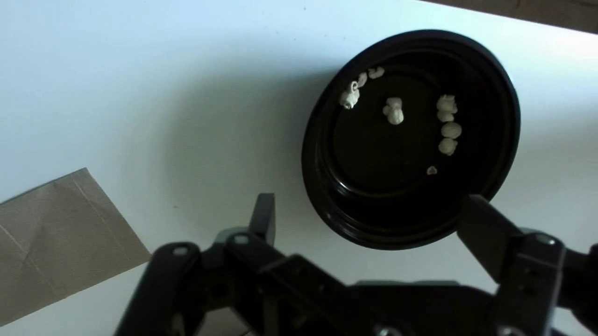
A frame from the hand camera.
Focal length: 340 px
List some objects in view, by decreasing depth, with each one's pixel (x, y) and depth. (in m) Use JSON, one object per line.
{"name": "black bowl", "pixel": [374, 171], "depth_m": 0.327}
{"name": "white popcorn piece", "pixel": [447, 146], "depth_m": 0.315}
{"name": "white popcorn piece", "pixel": [451, 130], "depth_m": 0.311}
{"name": "brown paper bag", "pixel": [61, 238], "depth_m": 0.305}
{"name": "white popcorn piece", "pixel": [443, 116], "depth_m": 0.301}
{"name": "white popcorn piece", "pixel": [446, 103], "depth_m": 0.298}
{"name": "white popcorn piece", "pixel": [393, 102], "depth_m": 0.293}
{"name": "white popcorn piece", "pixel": [395, 116], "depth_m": 0.291}
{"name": "white popcorn piece", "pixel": [373, 73], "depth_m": 0.288}
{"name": "white popcorn piece", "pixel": [349, 98], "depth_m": 0.281}

